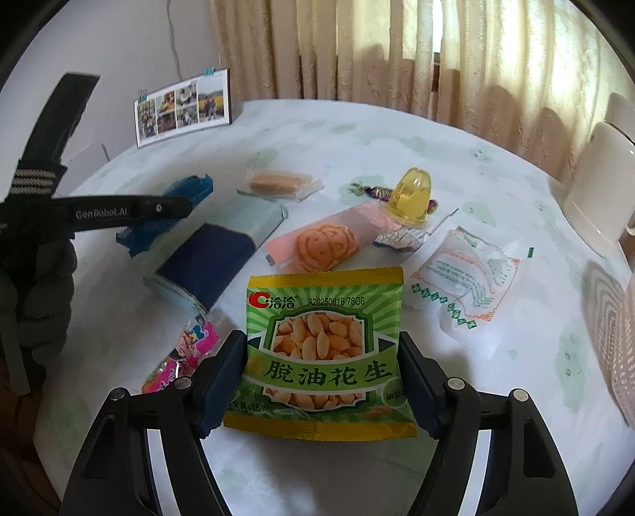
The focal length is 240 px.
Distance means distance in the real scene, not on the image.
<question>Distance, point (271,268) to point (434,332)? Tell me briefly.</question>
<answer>Approximately 11.5 cm.</answer>
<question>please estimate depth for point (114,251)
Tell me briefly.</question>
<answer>It's about 19.1 cm away.</answer>
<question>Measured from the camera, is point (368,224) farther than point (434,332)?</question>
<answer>Yes.</answer>
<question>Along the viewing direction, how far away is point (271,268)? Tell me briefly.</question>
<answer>About 16.8 cm.</answer>
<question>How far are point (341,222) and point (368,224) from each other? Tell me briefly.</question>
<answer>I get 2.1 cm.</answer>
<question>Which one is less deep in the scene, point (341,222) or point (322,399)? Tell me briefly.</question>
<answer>Point (322,399) is nearer.</answer>
